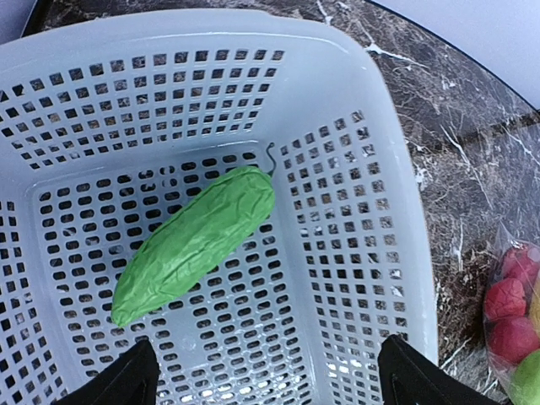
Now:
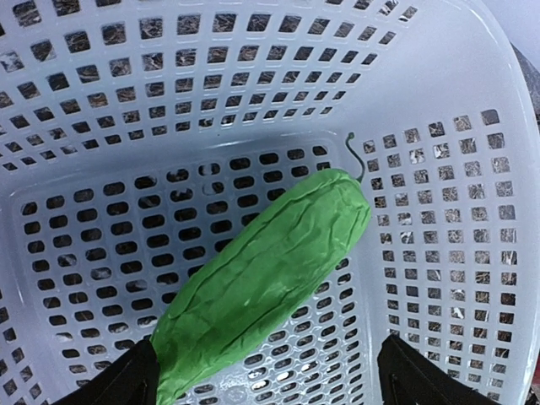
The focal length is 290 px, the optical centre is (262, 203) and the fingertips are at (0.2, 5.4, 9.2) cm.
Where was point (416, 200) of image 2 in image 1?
[316, 186]
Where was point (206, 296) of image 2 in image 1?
[154, 242]
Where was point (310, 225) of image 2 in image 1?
[223, 199]
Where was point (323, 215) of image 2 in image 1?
[233, 193]
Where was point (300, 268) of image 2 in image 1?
[215, 226]
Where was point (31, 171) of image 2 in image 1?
[48, 170]
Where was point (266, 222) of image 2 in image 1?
[197, 199]
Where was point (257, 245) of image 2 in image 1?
[189, 212]
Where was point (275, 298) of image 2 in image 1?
[198, 245]
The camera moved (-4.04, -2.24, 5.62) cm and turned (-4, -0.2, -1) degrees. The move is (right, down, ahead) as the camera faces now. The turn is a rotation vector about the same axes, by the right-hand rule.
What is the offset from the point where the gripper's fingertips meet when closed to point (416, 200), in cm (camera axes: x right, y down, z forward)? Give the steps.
In image 1: (316, 186)
Lens distortion: too large to triangulate
Depth ≈ 13.1 cm
Right of the camera ≈ 7.7 cm
Down from the camera ≈ -0.2 cm
Offset = (right, down, depth) - fingertips = (7.7, -0.2, 13.1) - (0.2, 5.4, 9.2) = (7.5, -5.6, 3.9) cm
Between the fingers? no
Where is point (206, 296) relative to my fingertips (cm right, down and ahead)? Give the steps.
In image 1: (154, 242)
Lens distortion: small
Corrected for the turn = (154, 242) rotated by (4, 0.2, 1) degrees = (155, 220)
Disparity in y = 220 - 296 = -76 px
Pixels from centre = 220 - 203 = 17 px
Depth = (focal length × move down - pixels from centre × move ahead) / disparity = (290 × (-2.24) - 17 × 5.62) / (-76) = (-649.6 - 95.54) / (-76) = -745.14 / (-76) = 9.8 cm
Right of the camera ≈ -2.0 cm
Down from the camera ≈ 3.3 cm
Offset = (right, down, depth) - fingertips = (-2.0, 3.3, 9.8) - (0.2, 5.4, 9.2) = (-2.2, -2.1, 0.6) cm
Between the fingers? maybe
